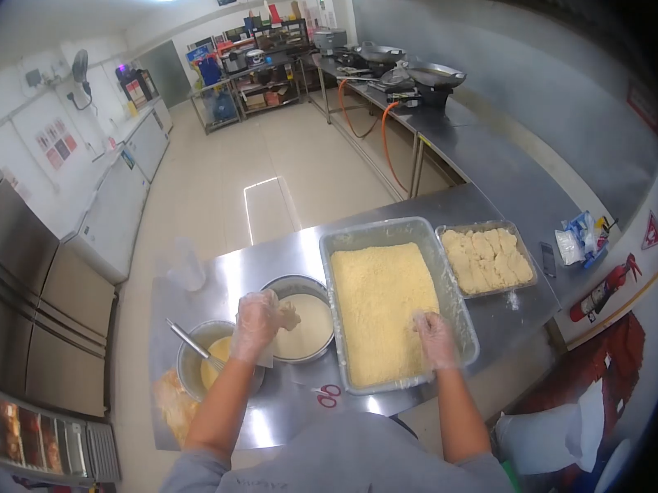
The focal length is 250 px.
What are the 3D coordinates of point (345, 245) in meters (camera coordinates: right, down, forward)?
(0.049, -0.003, 0.769)

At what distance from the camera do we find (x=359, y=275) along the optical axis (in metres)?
0.75

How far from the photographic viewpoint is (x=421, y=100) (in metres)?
1.68

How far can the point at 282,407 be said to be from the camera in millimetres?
593

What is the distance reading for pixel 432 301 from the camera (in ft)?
2.27

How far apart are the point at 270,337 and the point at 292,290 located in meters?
0.28

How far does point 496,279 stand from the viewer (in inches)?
28.77

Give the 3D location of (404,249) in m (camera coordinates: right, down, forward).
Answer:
(0.245, 0.009, 0.796)

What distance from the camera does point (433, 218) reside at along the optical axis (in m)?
0.94

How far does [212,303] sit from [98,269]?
1.97 m

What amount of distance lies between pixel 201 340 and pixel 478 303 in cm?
84.5

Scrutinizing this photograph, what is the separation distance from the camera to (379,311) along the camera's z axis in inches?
27.46

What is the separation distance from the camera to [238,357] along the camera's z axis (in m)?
0.41

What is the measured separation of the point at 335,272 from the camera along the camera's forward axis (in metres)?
0.76

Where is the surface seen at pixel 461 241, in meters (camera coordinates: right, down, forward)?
(0.484, -0.018, 0.831)

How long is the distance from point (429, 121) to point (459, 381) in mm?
1895
